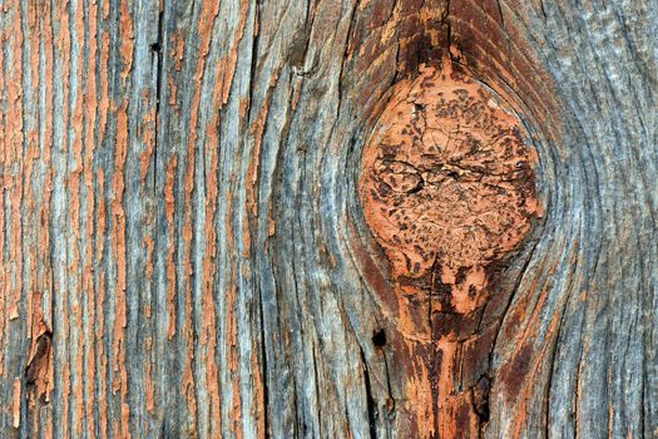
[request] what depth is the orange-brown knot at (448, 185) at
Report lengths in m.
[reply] The camera is 0.203 m from the orange-brown knot at (448, 185).
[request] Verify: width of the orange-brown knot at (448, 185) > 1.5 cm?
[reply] yes
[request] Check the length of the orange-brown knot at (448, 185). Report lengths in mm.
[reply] Looks like 42 mm.
